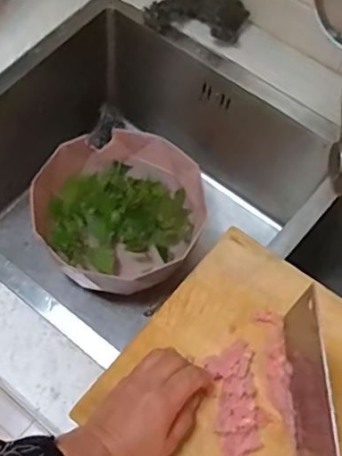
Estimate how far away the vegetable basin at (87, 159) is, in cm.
82.4
